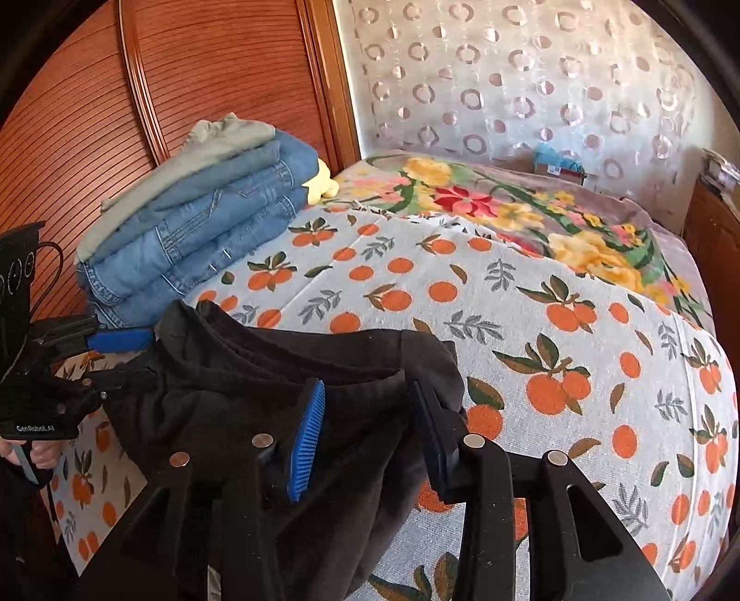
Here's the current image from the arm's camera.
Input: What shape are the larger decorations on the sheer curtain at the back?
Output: Rings
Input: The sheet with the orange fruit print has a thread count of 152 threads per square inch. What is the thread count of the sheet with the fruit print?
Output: 152 threads per square inch
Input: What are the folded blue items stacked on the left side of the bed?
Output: Jeans
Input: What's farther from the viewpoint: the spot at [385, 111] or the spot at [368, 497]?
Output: the spot at [385, 111]
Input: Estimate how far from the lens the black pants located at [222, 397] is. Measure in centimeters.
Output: 13.1 centimetres
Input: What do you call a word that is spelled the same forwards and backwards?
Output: A word that reads the same in both directions is called a palindrome.
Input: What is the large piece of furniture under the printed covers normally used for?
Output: Sleeping
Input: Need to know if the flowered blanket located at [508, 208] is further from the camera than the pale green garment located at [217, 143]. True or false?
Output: true
